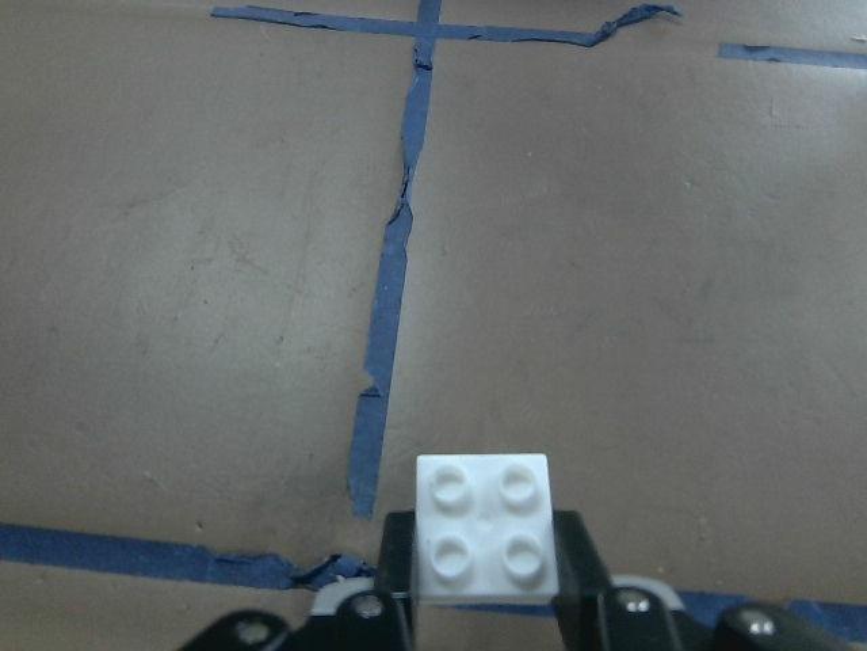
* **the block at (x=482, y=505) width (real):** 31 millimetres
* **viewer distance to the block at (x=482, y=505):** 146 millimetres
